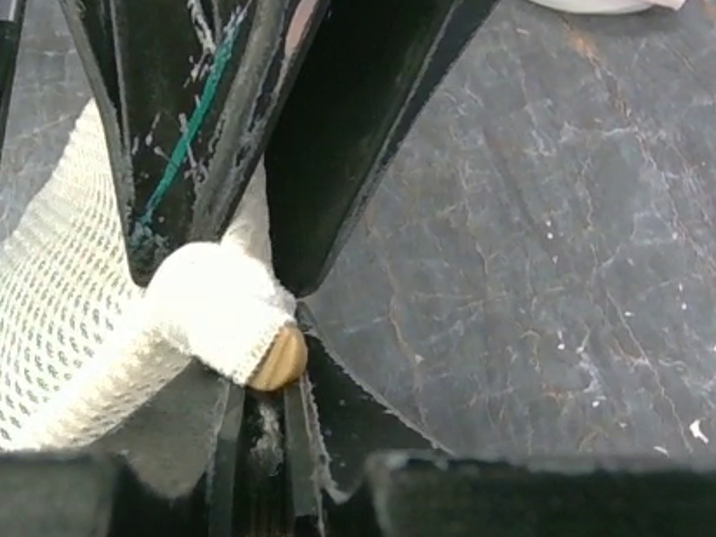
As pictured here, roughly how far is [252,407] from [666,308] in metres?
0.36

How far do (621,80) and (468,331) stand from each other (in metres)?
0.20

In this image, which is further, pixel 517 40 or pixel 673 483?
pixel 517 40

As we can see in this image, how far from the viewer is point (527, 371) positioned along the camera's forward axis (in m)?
0.38

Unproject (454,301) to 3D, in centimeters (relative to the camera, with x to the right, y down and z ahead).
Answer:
(4.7, 1.6, 38.9)

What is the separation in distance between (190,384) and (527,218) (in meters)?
0.34

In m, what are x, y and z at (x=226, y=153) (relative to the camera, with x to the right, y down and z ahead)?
(-0.020, -0.017, 0.110)

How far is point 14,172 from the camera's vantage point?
14.40 inches

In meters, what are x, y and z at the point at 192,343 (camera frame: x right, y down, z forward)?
(-0.025, 0.011, 0.110)

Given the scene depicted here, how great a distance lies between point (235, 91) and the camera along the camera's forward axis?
108mm

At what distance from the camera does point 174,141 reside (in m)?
0.12

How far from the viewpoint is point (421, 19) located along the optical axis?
124 millimetres

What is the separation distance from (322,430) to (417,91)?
66mm

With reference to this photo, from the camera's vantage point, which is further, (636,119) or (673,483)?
(636,119)

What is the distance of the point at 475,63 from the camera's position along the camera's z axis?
44.8cm

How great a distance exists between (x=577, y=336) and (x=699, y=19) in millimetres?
243

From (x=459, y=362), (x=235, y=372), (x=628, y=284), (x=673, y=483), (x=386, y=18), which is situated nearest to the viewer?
(x=673, y=483)

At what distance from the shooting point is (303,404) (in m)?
0.09

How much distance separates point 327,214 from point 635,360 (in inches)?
12.13

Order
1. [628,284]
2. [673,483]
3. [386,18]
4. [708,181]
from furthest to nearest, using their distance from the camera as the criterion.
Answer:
[708,181] → [628,284] → [386,18] → [673,483]

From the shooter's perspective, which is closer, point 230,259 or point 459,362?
point 230,259

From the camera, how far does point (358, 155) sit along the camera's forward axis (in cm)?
12.9

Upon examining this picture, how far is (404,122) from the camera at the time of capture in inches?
5.12
